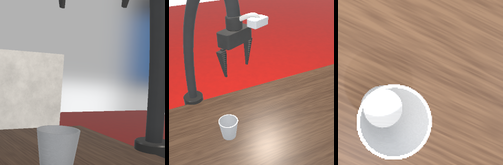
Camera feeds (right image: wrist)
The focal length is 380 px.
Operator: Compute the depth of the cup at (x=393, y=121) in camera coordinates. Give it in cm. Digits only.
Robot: 45.7
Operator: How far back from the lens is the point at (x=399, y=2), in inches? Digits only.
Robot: 17.6
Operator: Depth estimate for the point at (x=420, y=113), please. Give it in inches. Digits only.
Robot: 16.1
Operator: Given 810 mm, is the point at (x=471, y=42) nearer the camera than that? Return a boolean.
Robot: True
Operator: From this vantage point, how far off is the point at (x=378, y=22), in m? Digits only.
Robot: 0.444
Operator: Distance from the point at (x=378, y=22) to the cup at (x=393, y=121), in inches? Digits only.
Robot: 4.6
